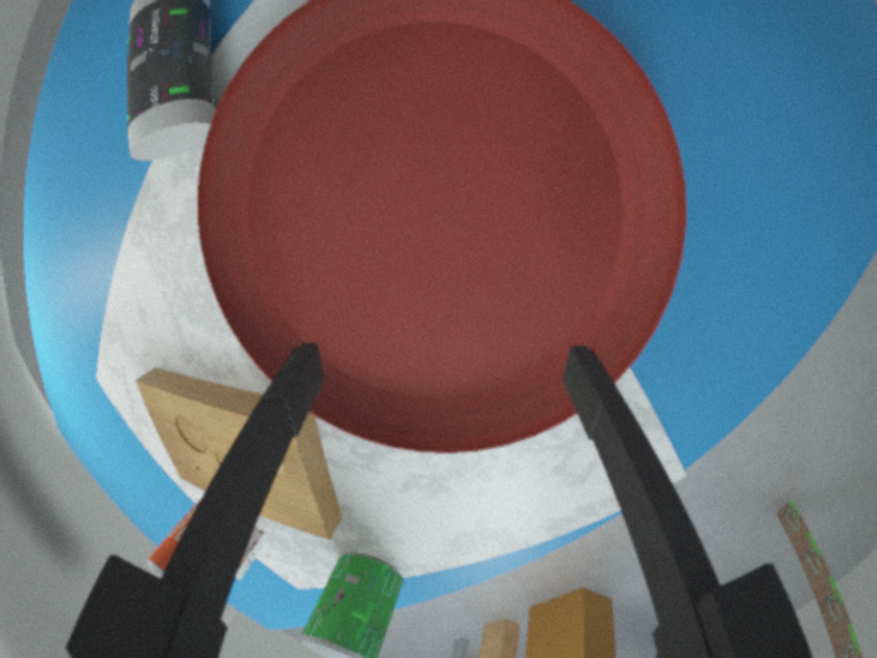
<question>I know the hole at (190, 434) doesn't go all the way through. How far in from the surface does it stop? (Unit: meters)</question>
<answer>0.004</answer>
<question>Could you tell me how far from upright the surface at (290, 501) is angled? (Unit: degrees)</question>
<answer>90</answer>
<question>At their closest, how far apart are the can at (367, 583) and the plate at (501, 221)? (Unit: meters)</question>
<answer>0.190</answer>
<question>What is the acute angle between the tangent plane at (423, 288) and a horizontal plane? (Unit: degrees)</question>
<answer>0</answer>
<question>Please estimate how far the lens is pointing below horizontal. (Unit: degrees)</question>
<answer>65</answer>
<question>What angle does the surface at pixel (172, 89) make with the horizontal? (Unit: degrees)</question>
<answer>55</answer>
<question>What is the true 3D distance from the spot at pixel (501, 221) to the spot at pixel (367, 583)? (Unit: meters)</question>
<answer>0.322</answer>
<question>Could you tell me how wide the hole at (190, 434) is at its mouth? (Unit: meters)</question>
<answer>0.042</answer>
